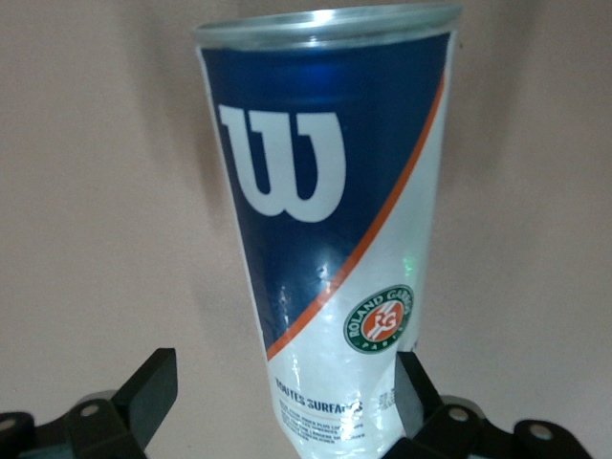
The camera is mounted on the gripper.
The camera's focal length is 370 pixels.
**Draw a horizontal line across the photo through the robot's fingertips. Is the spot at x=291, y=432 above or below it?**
below

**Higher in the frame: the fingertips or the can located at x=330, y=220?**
the can located at x=330, y=220

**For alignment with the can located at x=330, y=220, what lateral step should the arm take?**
right: 0.016 metres

